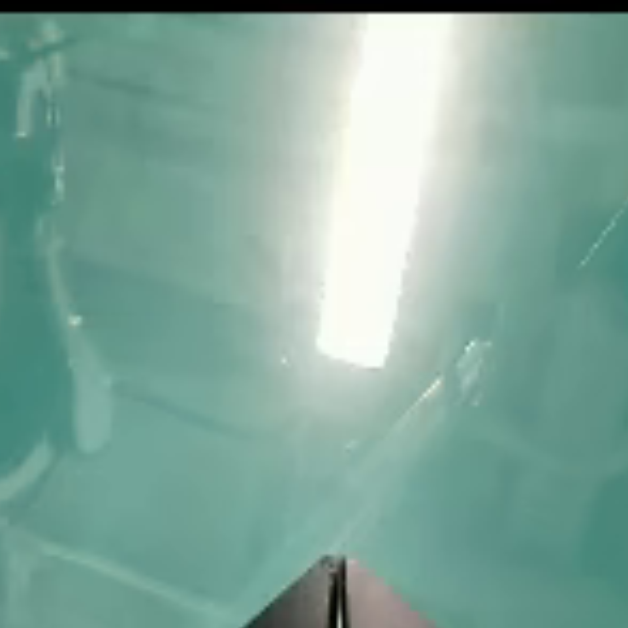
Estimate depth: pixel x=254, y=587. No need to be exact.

32 centimeters.

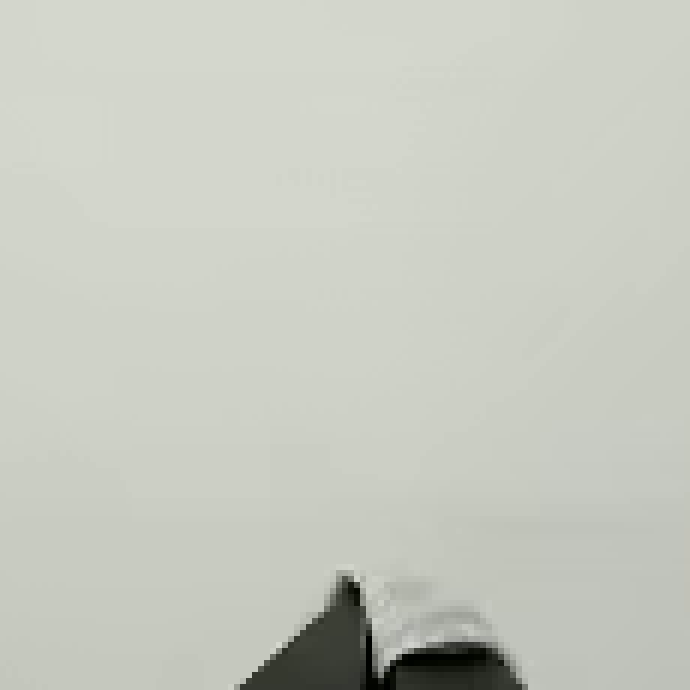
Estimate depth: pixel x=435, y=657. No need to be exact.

14 centimeters.

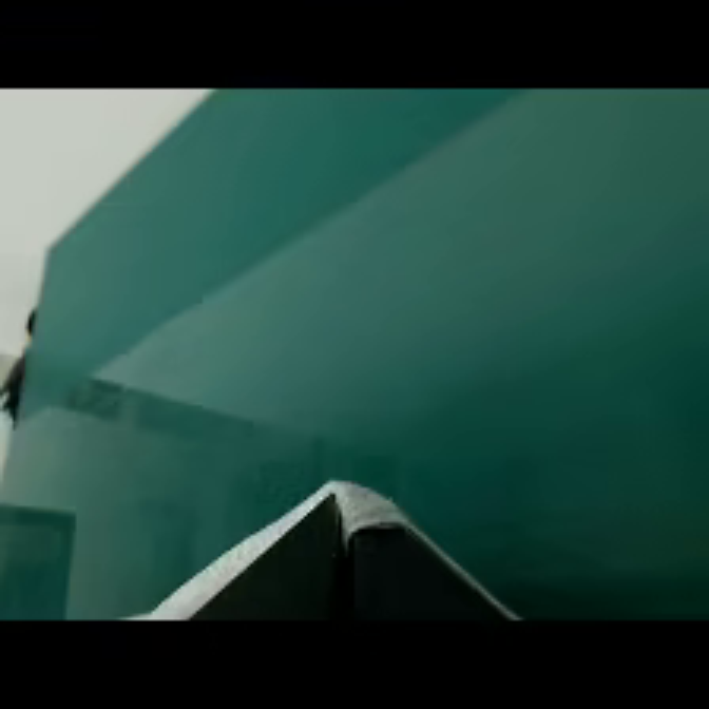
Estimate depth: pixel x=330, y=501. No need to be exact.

16 centimeters.

